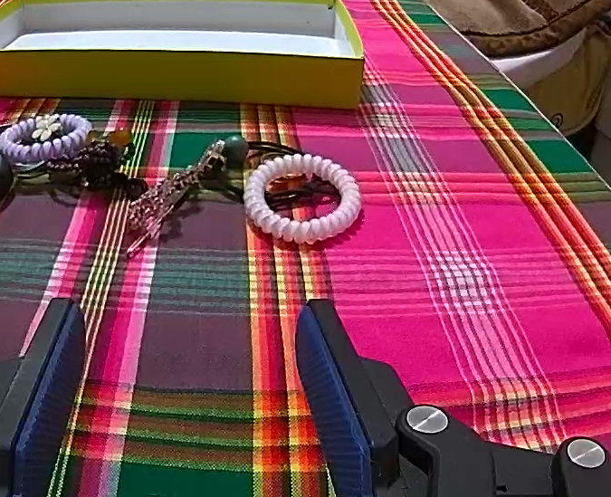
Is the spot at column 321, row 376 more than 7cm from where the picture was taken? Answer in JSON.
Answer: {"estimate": true}
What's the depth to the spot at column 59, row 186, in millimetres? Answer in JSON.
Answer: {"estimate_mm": 246}
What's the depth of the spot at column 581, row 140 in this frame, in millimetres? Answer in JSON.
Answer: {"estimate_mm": 938}
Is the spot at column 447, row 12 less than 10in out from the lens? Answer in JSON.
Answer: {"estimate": false}
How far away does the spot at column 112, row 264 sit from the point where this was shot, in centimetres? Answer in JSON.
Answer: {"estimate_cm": 21.1}
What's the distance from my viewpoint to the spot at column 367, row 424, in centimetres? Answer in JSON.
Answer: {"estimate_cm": 8.4}
